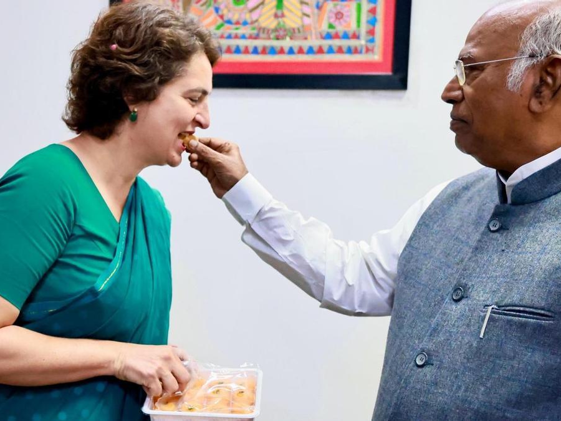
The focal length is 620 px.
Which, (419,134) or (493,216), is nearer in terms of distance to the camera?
(493,216)

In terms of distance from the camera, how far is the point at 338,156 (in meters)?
1.92

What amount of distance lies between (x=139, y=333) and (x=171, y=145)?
383 millimetres

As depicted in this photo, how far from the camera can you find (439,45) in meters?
1.82

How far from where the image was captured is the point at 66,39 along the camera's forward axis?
208 centimetres

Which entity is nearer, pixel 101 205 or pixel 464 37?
pixel 101 205

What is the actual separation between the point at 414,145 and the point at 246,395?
1.03 meters

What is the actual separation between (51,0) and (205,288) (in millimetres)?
1060

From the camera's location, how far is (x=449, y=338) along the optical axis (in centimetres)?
109

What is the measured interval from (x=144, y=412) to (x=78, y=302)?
0.73 feet

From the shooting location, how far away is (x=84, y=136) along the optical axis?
1280mm

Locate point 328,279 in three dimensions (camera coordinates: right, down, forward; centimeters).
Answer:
(11, 16, 144)

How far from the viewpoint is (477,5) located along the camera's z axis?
1.79 metres

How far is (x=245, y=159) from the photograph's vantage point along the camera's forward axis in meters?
1.98

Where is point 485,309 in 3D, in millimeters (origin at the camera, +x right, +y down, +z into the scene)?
(355, 172, 1061)

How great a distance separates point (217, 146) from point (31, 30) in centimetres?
104

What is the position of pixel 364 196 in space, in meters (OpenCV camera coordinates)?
(0.26, -0.04, 1.92)

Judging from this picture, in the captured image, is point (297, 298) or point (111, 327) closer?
point (111, 327)

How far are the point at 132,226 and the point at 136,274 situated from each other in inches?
4.3

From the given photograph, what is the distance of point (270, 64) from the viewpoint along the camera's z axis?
1927mm

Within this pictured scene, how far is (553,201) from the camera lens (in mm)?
1080
